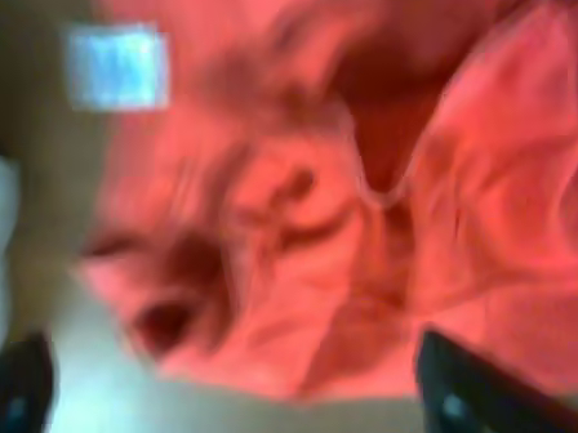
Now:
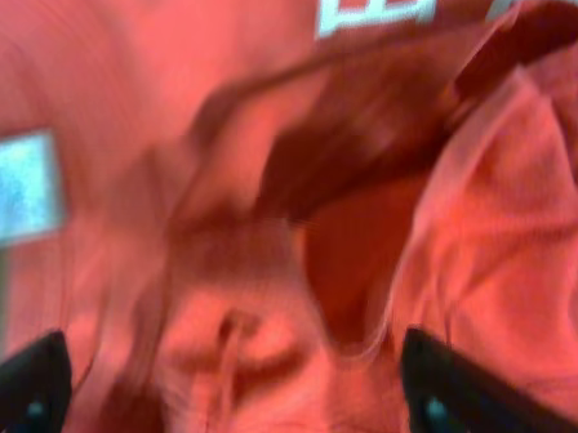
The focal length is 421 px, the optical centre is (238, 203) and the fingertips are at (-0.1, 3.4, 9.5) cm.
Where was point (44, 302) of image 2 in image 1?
[147, 161]
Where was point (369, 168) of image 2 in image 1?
[412, 79]
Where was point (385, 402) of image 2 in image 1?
[397, 267]
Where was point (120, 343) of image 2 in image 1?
[195, 197]
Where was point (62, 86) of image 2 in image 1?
out of view
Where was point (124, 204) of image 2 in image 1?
[213, 87]
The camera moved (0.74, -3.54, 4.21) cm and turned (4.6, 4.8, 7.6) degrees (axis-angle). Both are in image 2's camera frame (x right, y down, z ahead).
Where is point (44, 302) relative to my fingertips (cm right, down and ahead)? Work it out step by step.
Match in image 1: (147, 161)
Lens distortion: small
Without the rotation = (147, 161) rotated by (-4.6, -4.8, -7.6) degrees = (107, 209)
Shift in y = 209 - 302 = -93 px
Pixels from centre = 209 - 203 = 6 px
Depth = (focal length * move down - pixels from centre * move ahead) / shift = (421 * (-3.54) - 6 * 4.21) / (-93) = (-1490.34 - 25.26) / (-93) = -1515.6 / (-93) = 16.3 cm
Right of the camera = (x - centre x) * depth / focal length = (44 - 238) * 16.3 / 421 = -7.5 cm
Down from the camera = (y - centre y) * depth / focal length = (302 - 203) * 16.3 / 421 = 3.8 cm
From the fingertips = (right, down, depth) - fingertips = (-7.5, 3.8, 16.3) - (-0.1, 3.4, 9.5) = (-7.4, 0.4, 6.8) cm
Would the fingertips close on that exact spot? no
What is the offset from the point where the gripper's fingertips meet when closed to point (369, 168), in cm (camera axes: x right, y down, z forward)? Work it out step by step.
Match in image 1: (412, 79)
Lens distortion: small
Without the rotation = (412, 79) rotated by (-4.6, -4.8, -7.6) degrees = (354, 99)
Shift in y = 99 - 168 = -69 px
Pixels from centre = 99 - 203 = -104 px
Depth = (focal length * move down - pixels from centre * move ahead) / shift = (421 * (-3.54) - (-104) * 4.21) / (-69) = (-1490.34 - (-437.84)) / (-69) = -1052.5 / (-69) = 15.3 cm
Right of the camera = (x - centre x) * depth / focal length = (369 - 238) * 15.3 / 421 = 4.8 cm
Down from the camera = (y - centre y) * depth / focal length = (168 - 203) * 15.3 / 421 = -1.3 cm
From the fingertips = (right, down, depth) - fingertips = (4.8, -1.3, 15.3) - (-0.1, 3.4, 9.5) = (4.9, -4.7, 5.8) cm
Would the fingertips close on that exact spot? no
